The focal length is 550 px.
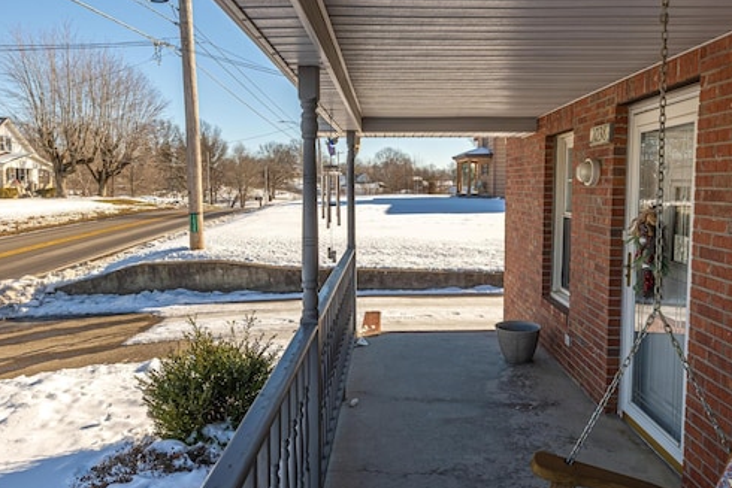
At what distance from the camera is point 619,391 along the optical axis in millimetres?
3917

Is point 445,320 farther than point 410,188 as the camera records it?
No

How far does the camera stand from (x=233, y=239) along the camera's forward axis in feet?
51.6

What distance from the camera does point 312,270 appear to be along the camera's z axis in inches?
114

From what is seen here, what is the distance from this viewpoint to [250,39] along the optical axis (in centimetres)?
245

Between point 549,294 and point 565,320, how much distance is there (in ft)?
2.27

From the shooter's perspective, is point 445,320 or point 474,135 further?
point 445,320

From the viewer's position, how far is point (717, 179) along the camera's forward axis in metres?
2.60

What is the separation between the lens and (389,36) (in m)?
2.64

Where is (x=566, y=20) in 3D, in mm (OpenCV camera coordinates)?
(869, -968, 2306)

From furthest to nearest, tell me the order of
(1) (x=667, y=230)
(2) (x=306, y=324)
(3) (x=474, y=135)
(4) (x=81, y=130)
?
(4) (x=81, y=130) → (3) (x=474, y=135) → (1) (x=667, y=230) → (2) (x=306, y=324)

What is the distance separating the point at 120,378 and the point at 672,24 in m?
6.57

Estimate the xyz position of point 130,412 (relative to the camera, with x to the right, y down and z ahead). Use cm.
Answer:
(-231, 166, 562)

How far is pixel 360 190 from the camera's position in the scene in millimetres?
45098

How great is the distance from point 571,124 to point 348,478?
3.36 meters

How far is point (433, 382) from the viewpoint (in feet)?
15.1

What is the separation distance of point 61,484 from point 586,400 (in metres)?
3.97

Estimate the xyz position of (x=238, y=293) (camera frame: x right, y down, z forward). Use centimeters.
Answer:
(-268, 103, 1184)

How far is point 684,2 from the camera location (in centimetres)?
205

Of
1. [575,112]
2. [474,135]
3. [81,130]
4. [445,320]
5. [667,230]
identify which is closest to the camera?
[667,230]

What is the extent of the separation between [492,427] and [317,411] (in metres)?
1.47

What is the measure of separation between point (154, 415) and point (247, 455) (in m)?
3.59

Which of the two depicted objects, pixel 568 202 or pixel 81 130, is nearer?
pixel 568 202
